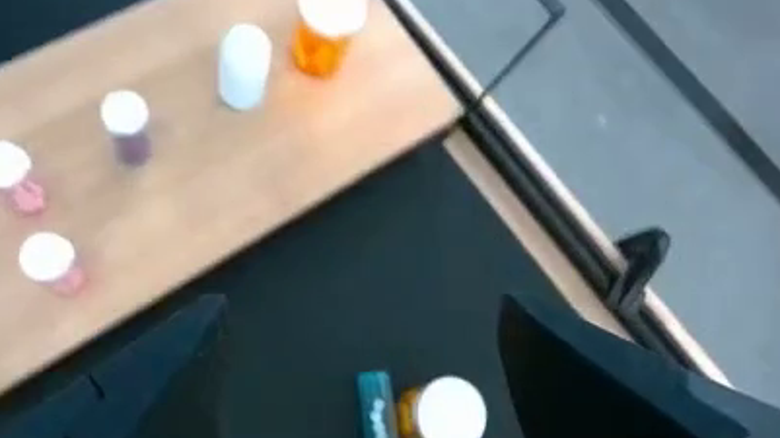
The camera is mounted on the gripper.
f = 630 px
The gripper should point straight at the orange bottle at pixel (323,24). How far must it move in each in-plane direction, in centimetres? 0.8 centimetres left / 3.1 centimetres up
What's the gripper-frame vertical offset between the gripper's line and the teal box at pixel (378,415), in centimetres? 22.2 centimetres down
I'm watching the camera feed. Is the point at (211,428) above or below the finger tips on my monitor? below
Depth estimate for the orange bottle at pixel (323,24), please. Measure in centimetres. 40.9 centimetres
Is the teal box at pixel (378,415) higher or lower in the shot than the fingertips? lower
